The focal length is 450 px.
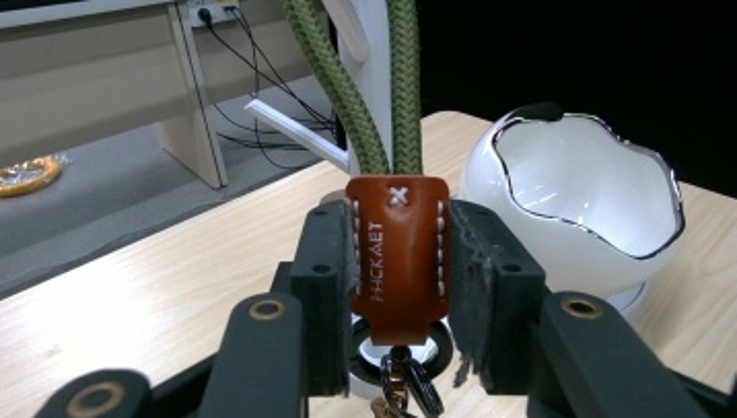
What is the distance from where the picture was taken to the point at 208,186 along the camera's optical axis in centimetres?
171.3

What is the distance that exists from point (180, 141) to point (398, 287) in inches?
73.01

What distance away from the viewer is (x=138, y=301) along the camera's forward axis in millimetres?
326

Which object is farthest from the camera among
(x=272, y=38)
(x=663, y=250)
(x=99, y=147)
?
(x=99, y=147)

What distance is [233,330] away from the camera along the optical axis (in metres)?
0.065

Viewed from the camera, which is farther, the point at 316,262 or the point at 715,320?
the point at 715,320

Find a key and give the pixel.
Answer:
(402, 396)

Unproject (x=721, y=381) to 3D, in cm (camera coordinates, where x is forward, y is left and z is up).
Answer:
(25.3, -20.0, -9.8)

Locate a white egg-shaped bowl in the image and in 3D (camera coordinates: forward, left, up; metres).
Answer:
[587,196], at (0.325, -0.159, 0.009)

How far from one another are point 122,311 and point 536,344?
322 mm

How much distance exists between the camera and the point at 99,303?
326 mm

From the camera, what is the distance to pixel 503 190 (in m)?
0.251

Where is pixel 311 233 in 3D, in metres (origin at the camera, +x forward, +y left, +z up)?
(0.089, 0.011, -0.005)

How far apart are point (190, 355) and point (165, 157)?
6.053 ft

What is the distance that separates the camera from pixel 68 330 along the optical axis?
0.306m

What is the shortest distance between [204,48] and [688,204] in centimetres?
139.1

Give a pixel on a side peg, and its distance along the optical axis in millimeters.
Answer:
(342,7), 140 millimeters

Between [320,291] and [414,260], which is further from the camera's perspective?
[414,260]

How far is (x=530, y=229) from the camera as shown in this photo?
0.242 meters

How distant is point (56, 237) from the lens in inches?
57.97
